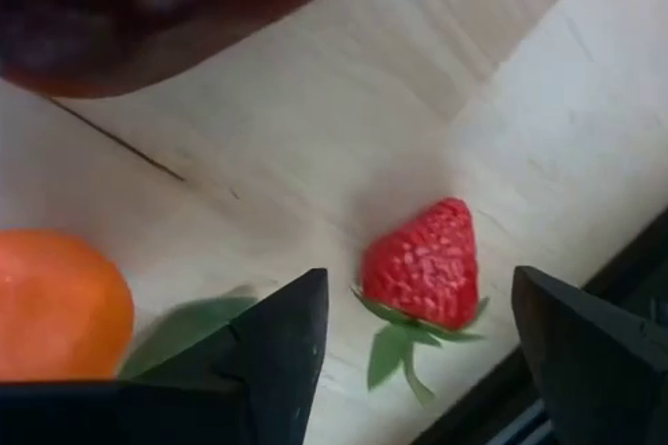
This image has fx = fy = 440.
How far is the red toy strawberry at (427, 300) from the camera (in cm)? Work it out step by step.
True size ≈ 2.8 cm
Edge pixels: (368, 308), (476, 295)
Size in pixels = √((476 - 368)² + (308 - 295)²) = 109 px
Distance = focal length · true size / size in pixels = 440 · 2.8 / 109 = 11.3 cm
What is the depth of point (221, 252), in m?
0.117
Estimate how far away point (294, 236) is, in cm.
11.9
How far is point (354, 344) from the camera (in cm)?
14.3
